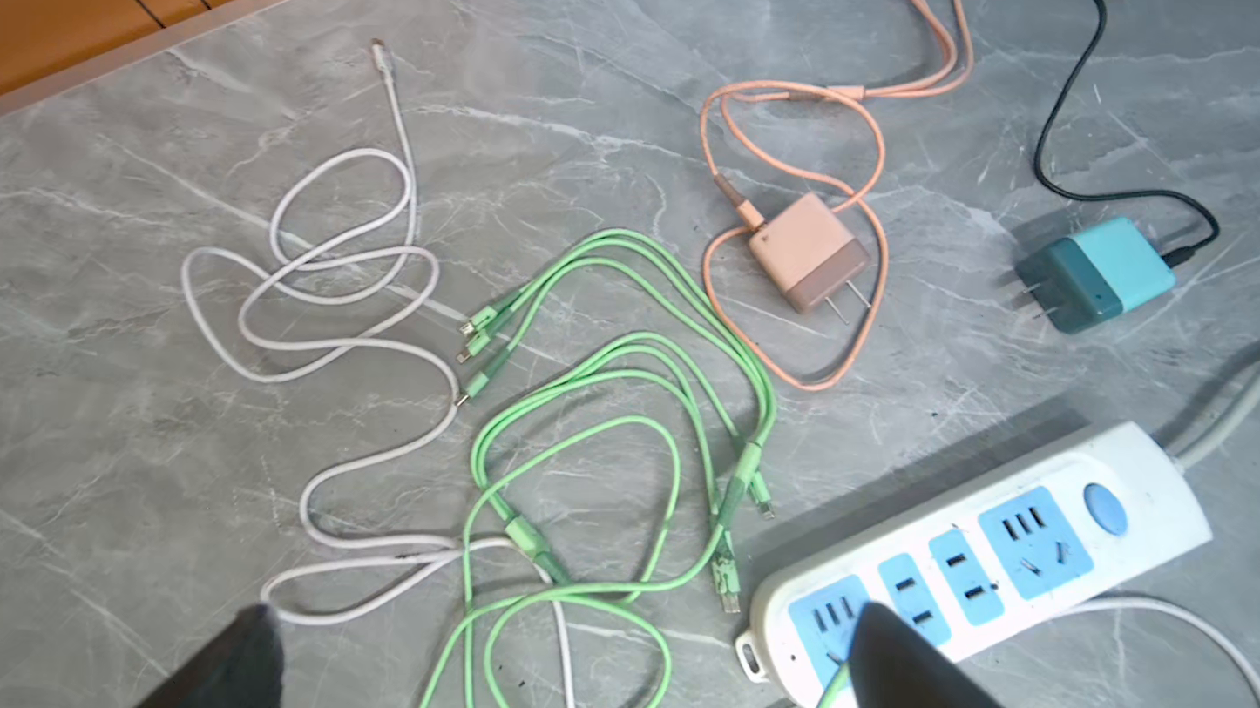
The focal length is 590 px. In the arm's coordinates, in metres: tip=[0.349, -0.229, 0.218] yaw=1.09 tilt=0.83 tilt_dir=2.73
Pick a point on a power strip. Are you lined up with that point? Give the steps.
Power strip: pixel (1073, 519)
Where the gripper would land if lowered straight down: (603, 568)
Error right in the image ≈ 0.201 m
Error up in the image ≈ 0.019 m
Image right, in the arm's axes = (cos(yaw), sin(yaw)) = (cos(1.09), sin(1.09)) = (0.462, 0.887)
Image up, in the arm's axes = (-sin(yaw), cos(yaw)) = (-0.887, 0.462)
Move = error right × image right + error up × image up = 0.201 × (0.462, 0.887) + 0.019 × (-0.887, 0.462) = (0.076, 0.187) m
Goal = tip + move = (0.349, -0.229) + (0.076, 0.187) = (0.425, -0.042) m
Length of the move = √(0.076² + 0.187²) = 0.202 m
Lined up (within 0.02 m)? 0.202 ≥ 0.02, so no
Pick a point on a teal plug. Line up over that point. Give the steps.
Teal plug: pixel (1102, 268)
Where the gripper would land if lowered straight down: (603, 568)
Error right in the image ≈ 0.243 m
Error up in the image ≈ 0.126 m
Image right, in the arm's axes = (cos(yaw), sin(yaw)) = (cos(1.09), sin(1.09)) = (0.462, 0.887)
Image up, in the arm's axes = (-sin(yaw), cos(yaw)) = (-0.887, 0.462)
Move = error right × image right + error up × image up = 0.243 × (0.462, 0.887) + 0.126 × (-0.887, 0.462) = (0.001, 0.274) m
Goal = tip + move = (0.349, -0.229) + (0.001, 0.274) = (0.350, 0.045) m
Length of the move = √(0.001² + 0.274²) = 0.274 m
Already lined up (within 0.02 m)? 0.274 ≥ 0.02, so no
